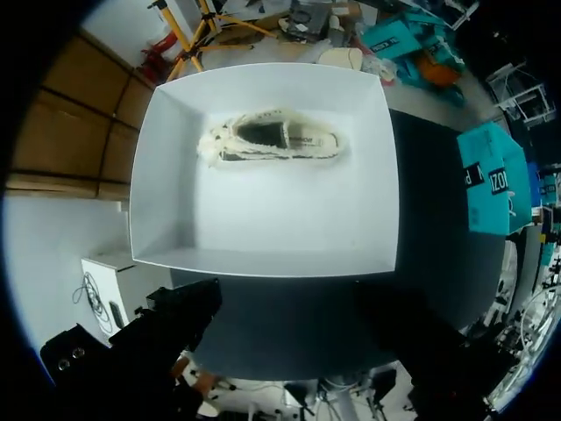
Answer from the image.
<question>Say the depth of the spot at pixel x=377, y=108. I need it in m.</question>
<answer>0.231 meters.</answer>
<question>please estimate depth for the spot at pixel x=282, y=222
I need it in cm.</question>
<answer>34.4 centimeters.</answer>
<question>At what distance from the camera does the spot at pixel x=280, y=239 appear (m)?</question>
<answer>0.345 meters.</answer>
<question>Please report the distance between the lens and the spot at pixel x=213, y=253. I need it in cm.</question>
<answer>30.3 centimeters.</answer>
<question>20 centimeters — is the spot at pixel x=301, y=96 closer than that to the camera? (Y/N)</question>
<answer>N.</answer>
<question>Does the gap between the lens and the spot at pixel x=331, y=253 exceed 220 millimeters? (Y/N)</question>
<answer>Y.</answer>
